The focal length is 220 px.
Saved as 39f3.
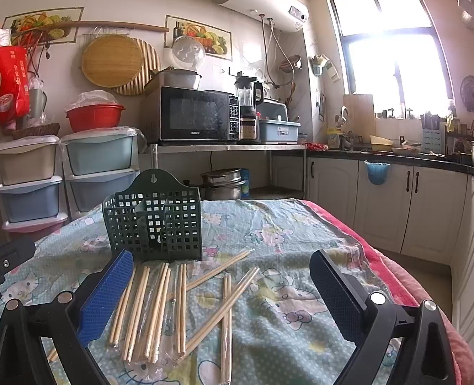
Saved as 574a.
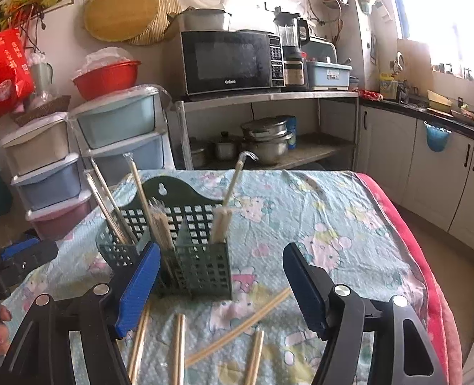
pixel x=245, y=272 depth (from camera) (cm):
32.6
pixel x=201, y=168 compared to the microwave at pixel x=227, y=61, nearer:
microwave at pixel x=227, y=61
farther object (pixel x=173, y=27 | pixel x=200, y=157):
pixel x=200, y=157
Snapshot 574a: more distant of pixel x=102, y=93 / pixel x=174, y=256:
pixel x=102, y=93
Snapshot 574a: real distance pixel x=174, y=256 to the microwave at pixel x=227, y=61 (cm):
77.5
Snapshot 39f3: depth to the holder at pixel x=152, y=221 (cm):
35.5
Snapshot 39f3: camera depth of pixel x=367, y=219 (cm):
132.0
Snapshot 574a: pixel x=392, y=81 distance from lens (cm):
117.8
